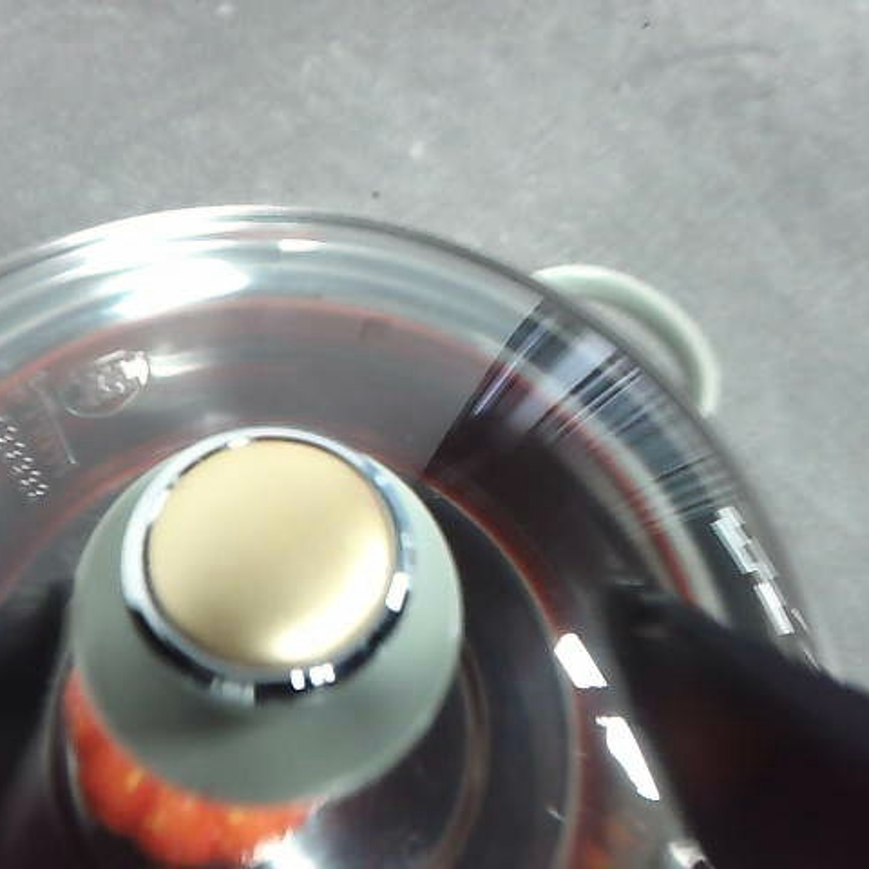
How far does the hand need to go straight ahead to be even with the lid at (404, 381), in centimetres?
Approximately 12.4 centimetres.
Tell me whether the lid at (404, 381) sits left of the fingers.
No
